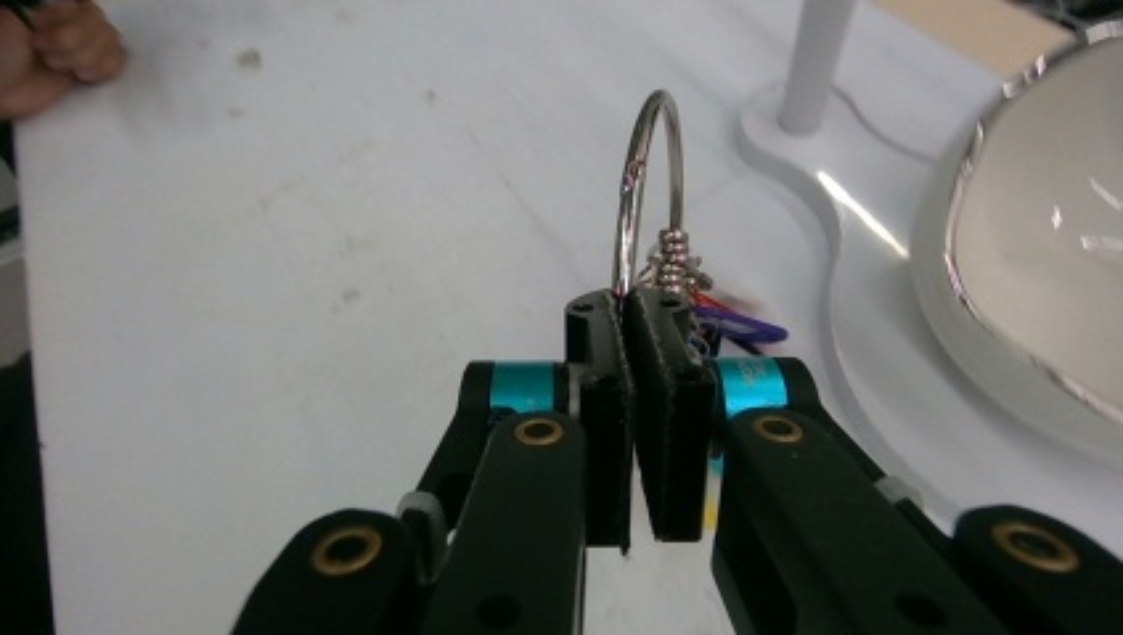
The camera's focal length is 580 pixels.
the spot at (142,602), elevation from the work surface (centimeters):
0.0
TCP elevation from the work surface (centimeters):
12.5
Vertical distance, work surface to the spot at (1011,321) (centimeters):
2.2
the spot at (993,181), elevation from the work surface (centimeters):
5.8
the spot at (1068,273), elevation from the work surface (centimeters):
2.9
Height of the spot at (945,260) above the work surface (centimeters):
7.1
